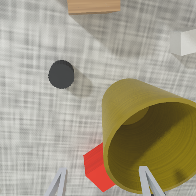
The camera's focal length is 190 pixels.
I want to know the distance between the gripper fingertips and the block at <97, 168>. In mm, please. Just the number.

112

Quick one: fingertip distance to the cap at <61, 74>? In mm, please. Just the number.

103

I want to know the distance between the gripper fingertips and the cube at <186, 40>. In mm, please. Just the number.

145

How much farther forward along the tool axis is the cup than the fingertips? In mm, please. Just the number.

77

In the left-right direction, how far is the cup from the fingers? In mm, please.

55 right

